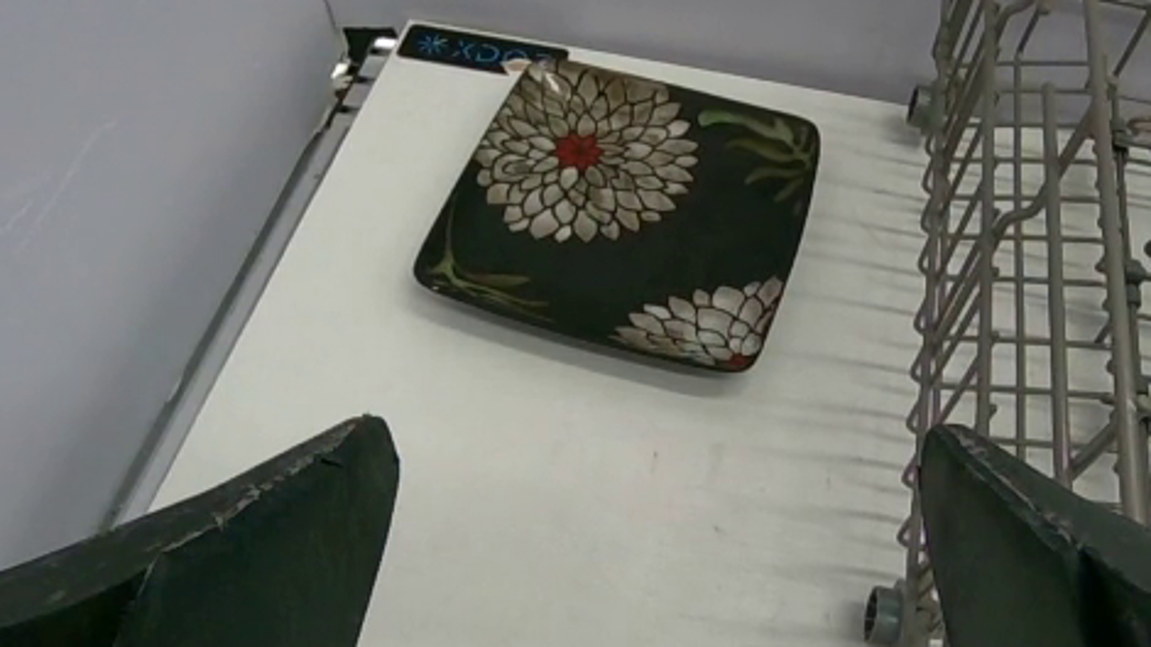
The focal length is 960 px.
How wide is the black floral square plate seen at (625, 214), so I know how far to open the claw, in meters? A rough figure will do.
0.19

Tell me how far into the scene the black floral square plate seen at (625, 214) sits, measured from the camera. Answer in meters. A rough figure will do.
0.56

